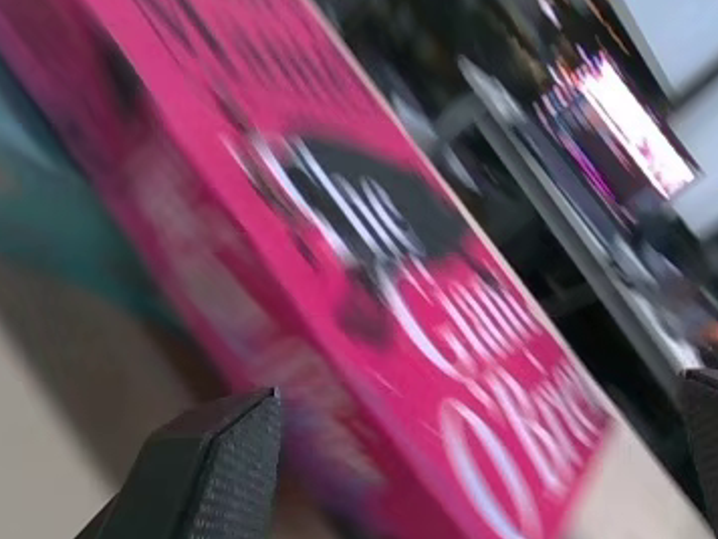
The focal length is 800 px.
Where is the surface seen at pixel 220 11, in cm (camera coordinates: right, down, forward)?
(-4.0, -7.5, 24.4)

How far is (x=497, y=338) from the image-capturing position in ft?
0.82

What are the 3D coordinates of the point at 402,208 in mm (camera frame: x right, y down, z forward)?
(14, -19, 257)

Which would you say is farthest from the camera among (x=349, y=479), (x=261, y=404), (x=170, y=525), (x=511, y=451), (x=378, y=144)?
(x=378, y=144)

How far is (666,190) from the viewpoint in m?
1.53

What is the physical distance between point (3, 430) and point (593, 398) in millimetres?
202

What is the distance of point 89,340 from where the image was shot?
205 millimetres

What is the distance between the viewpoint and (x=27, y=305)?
197 mm

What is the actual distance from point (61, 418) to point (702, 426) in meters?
0.14

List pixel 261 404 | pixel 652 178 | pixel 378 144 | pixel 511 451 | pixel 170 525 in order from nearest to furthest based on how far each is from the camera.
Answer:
pixel 170 525 < pixel 261 404 < pixel 511 451 < pixel 378 144 < pixel 652 178

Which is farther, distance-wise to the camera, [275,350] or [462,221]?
[462,221]

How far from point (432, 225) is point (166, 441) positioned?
197mm

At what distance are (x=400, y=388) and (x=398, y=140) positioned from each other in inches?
5.73

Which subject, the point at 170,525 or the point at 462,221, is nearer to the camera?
the point at 170,525

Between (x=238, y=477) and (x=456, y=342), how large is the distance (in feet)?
0.46

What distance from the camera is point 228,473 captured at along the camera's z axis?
0.271 ft

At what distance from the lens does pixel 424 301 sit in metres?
0.22

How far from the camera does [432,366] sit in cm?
19.8

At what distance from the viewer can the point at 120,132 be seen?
0.578ft

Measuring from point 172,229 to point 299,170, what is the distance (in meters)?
0.05

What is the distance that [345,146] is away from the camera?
254 millimetres

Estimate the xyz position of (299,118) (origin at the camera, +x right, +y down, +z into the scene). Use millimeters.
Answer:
(-17, -43, 237)

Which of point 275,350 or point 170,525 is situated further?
point 275,350
